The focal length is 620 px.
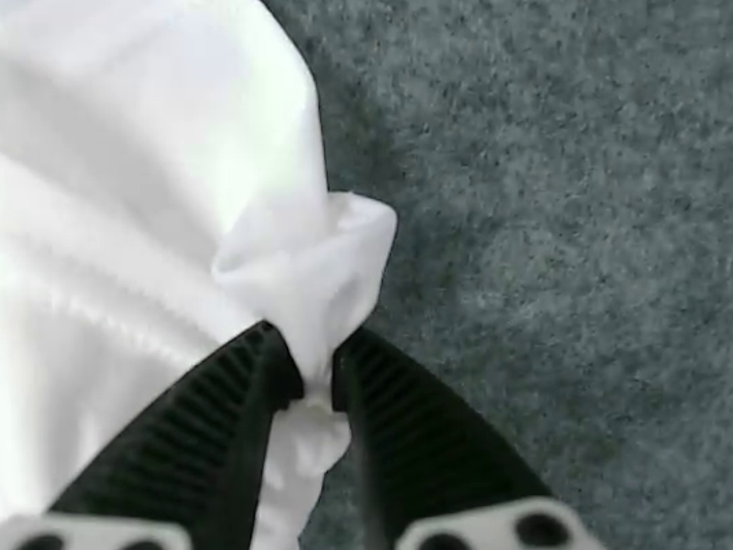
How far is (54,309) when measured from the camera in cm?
13.7

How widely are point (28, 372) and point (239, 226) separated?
59mm

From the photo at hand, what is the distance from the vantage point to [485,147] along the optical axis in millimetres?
142

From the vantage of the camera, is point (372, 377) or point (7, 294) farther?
point (7, 294)

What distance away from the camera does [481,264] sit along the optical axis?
0.151 metres

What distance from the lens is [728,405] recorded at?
0.170 m

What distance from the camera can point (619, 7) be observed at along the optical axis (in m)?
0.135

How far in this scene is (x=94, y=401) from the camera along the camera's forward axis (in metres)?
0.143

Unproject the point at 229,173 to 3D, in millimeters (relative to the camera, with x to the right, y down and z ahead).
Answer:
(-29, -21, 129)

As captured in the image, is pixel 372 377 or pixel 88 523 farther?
pixel 372 377

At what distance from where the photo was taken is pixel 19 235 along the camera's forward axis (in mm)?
132

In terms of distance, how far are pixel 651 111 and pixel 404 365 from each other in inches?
3.26

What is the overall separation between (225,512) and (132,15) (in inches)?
3.69

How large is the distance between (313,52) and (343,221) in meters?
0.038

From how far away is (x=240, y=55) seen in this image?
0.404ft

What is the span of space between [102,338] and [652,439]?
5.61 inches

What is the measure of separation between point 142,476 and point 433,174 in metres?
0.089

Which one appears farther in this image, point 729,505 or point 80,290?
point 729,505

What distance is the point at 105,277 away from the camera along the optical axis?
136 millimetres

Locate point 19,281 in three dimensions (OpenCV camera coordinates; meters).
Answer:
(-0.075, 0.001, 0.135)

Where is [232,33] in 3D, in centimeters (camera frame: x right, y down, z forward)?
(-2.7, -4.8, 12.2)

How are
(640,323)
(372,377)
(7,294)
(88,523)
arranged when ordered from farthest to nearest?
(640,323) → (7,294) → (372,377) → (88,523)

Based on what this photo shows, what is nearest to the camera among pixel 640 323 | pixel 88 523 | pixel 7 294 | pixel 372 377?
pixel 88 523
